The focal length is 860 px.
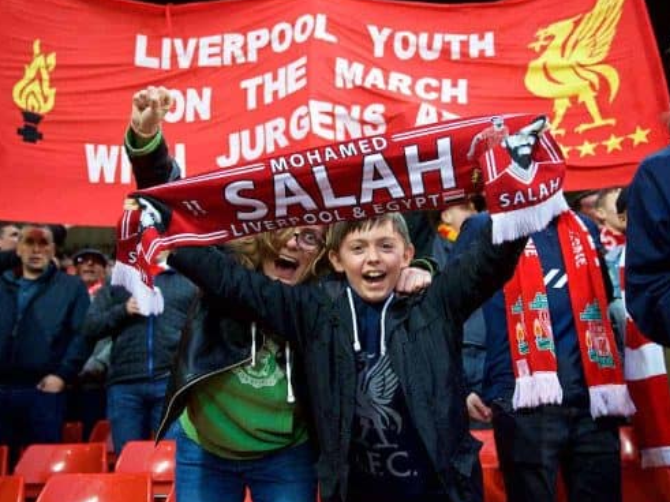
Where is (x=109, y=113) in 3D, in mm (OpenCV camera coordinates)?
(-1120, -683, 4284)

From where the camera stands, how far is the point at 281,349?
7.63ft

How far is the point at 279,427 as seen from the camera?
2229 mm

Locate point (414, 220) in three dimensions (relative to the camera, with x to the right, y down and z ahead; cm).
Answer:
(33, -13, 358)

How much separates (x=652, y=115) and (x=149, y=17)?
2.61 meters

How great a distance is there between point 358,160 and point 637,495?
2.03 meters

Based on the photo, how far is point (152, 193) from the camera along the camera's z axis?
2255 millimetres

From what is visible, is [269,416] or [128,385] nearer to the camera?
[269,416]

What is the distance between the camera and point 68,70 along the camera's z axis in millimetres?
4331

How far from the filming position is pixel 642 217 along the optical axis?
177 centimetres

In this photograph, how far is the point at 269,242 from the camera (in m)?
2.44

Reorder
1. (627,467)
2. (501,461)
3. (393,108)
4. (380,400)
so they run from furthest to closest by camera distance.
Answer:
1. (393,108)
2. (627,467)
3. (501,461)
4. (380,400)

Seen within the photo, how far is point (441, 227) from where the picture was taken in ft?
13.5

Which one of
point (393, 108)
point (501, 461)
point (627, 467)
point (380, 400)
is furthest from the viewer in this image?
point (393, 108)

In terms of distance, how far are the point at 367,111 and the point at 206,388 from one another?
7.63 feet

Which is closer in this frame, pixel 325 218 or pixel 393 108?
pixel 325 218

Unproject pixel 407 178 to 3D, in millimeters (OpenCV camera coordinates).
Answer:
(186, -188, 2199)

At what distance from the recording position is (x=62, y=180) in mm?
4061

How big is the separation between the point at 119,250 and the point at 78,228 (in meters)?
12.3

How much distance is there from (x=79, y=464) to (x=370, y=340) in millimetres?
2364

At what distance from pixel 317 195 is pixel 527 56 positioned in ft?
8.32

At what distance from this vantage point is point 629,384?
2980mm

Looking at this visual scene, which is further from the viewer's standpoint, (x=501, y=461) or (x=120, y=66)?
(x=120, y=66)
